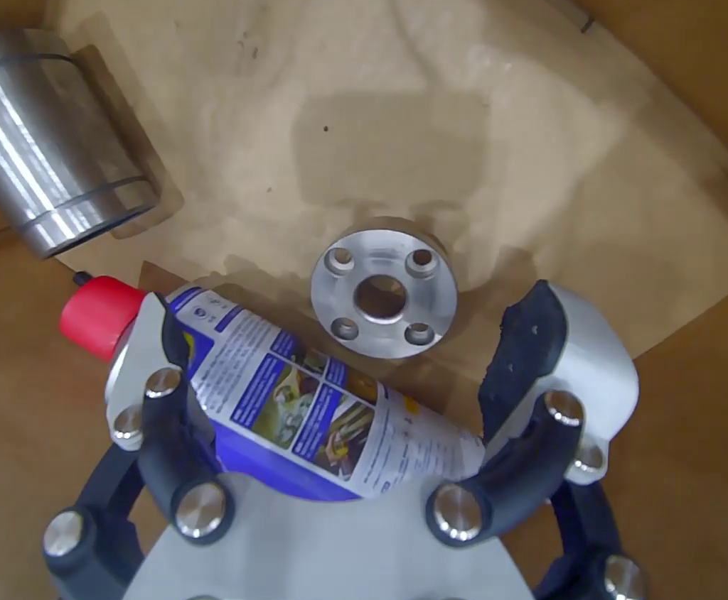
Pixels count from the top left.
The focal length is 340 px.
Question: Please tell me the depth of the point at x=563, y=30 as seen from the camera. Report lengths in metres. Tell me briefly.
Answer: Its depth is about 0.096 m.

Question: Please tell me the depth of the point at x=628, y=201 as seen from the camera. Report lengths in metres. Tell me briefly.
Answer: Its depth is about 0.118 m.

Question: Please tell me the depth of the point at x=290, y=0 as seen from the camera. Report lengths in metres. Tell me briefly.
Answer: Its depth is about 0.101 m.

Question: Please tell me the depth of the point at x=409, y=277 as seen from the camera. Report lengths in metres. Tell me briefly.
Answer: Its depth is about 0.128 m.

Question: Please tell me the depth of the point at x=520, y=224 as seen from the camera. Report lengths in metres. Tell me briefly.
Answer: Its depth is about 0.129 m.

Question: Please tell me the depth of the point at x=675, y=249 as seen from the camera. Report lengths in metres. Tell me briefly.
Answer: Its depth is about 0.125 m.

Question: how far away is the point at x=557, y=91 from the camera in this shot
Report lengths in metres. Tell me briefly.
Answer: Its depth is about 0.105 m.

